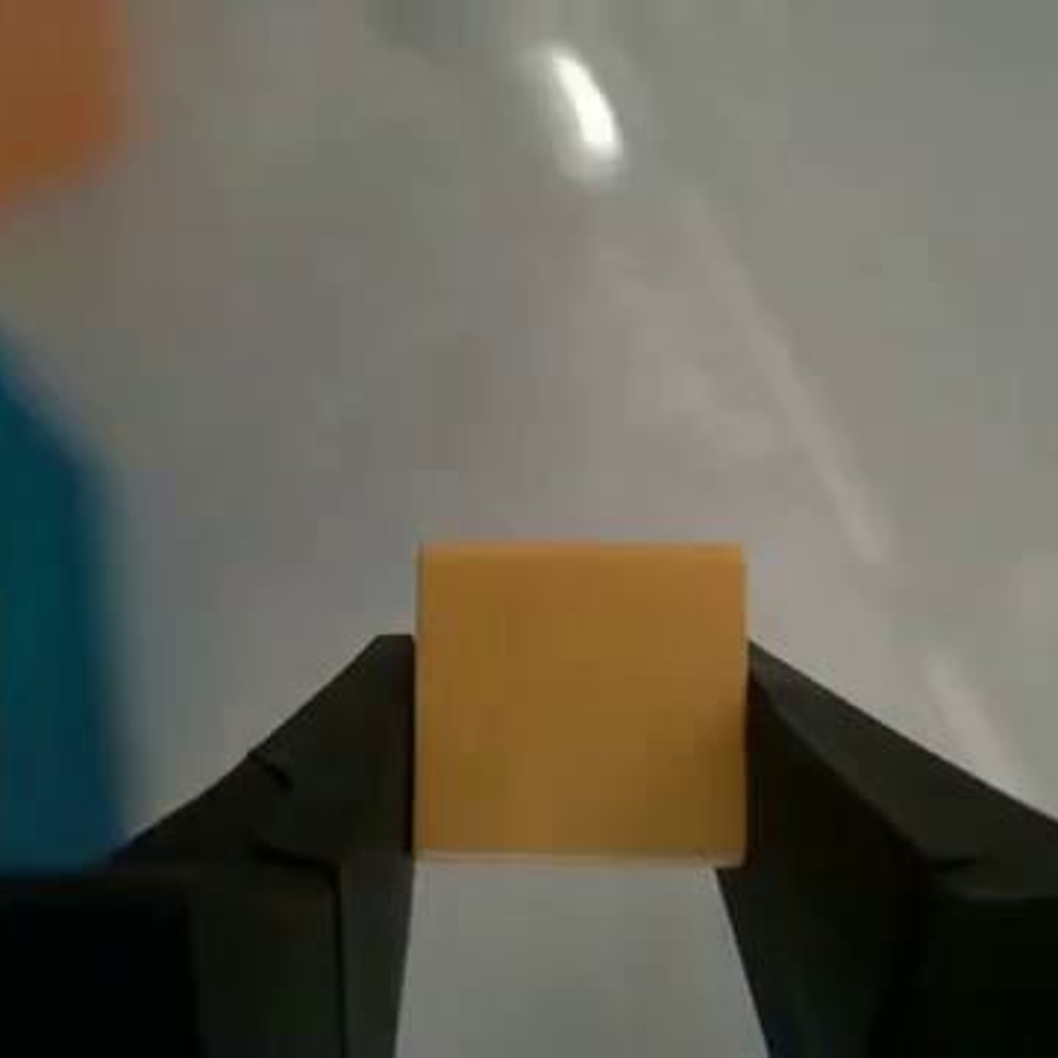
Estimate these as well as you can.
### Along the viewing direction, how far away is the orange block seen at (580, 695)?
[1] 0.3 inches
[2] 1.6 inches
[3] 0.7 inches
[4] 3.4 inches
[4] 3.4 inches

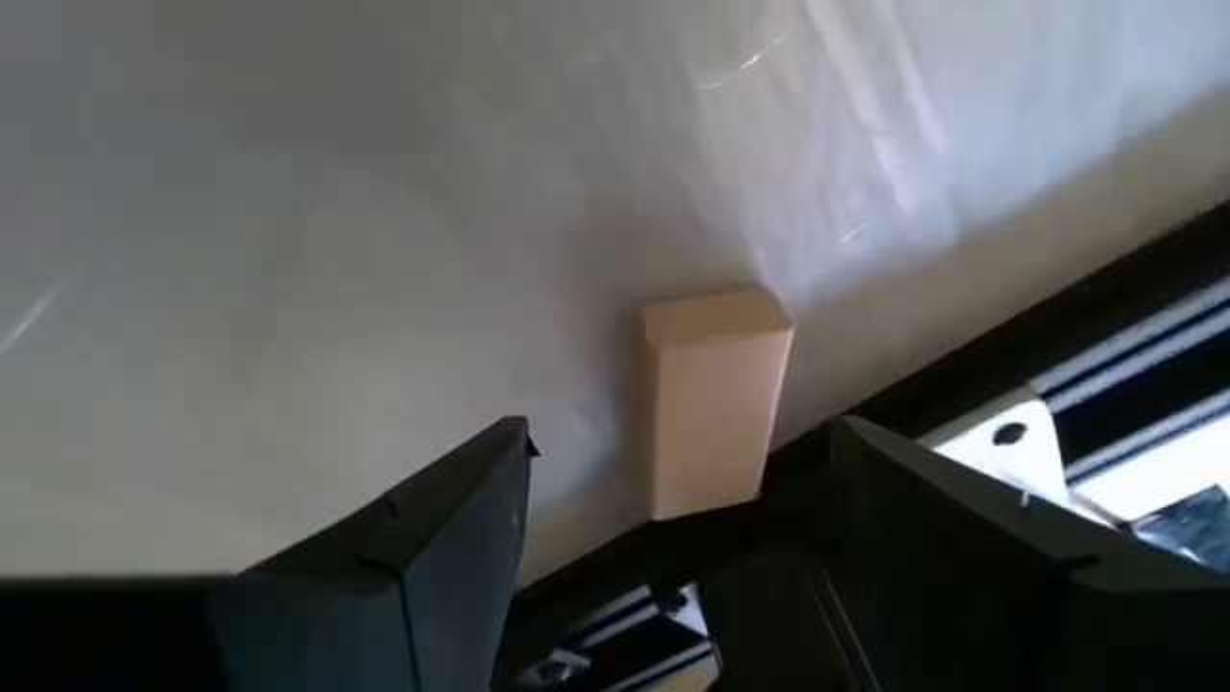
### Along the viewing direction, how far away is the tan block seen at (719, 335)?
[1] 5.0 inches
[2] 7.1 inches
[1] 5.0 inches

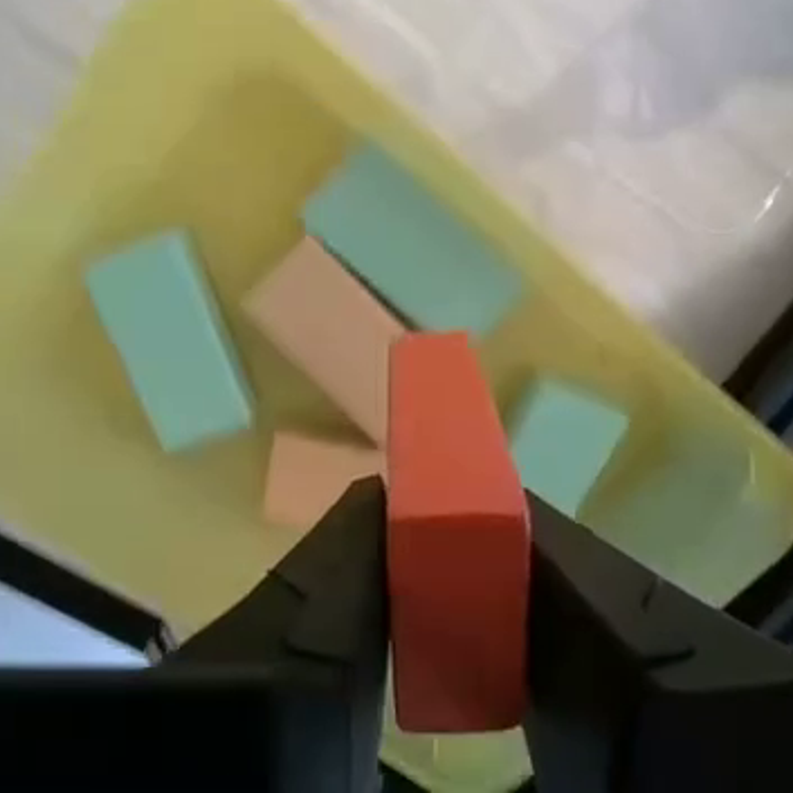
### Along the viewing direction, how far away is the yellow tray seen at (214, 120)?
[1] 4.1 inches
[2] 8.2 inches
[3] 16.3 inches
[2] 8.2 inches

